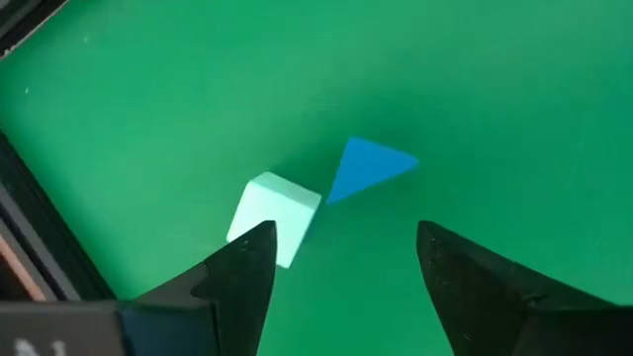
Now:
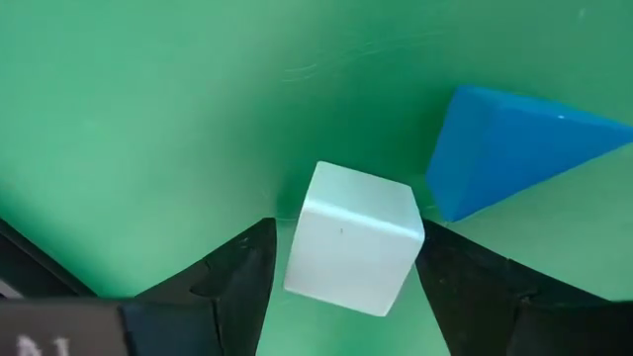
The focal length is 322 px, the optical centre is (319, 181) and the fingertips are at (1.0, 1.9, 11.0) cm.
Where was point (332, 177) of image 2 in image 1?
[270, 176]
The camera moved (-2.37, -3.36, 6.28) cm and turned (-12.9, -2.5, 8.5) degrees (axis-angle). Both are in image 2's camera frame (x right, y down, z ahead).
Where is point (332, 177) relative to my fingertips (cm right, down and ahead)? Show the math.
Match in image 1: (270, 176)
Lens distortion: small
With the camera's turn undone = (270, 176) rotated by (12.9, 2.5, -8.5) degrees = (278, 109)
Shift in y = 109 − 177 = -68 px
Pixels from centre = 109 − 181 = -72 px
Depth = (focal length × move down − pixels from centre × move ahead) ÷ shift = (322 × (-3.36) − (-72) × 6.28) ÷ (-68) = (-1081.92 − (-452.16)) ÷ (-68) = -629.76 ÷ (-68) = 9.3 cm
Right of the camera = (x − centre x) × depth ÷ focal length = (332 − 319) × 9.3 ÷ 322 = 0.4 cm
Down from the camera = (y − centre y) × depth ÷ focal length = (177 − 181) × 9.3 ÷ 322 = -0.1 cm
Offset = (right, down, depth) − fingertips = (0.4, -0.1, 9.3) − (1.0, 1.9, 11.0) = (-0.6, -2.0, -1.7) cm
Between the fingers? no
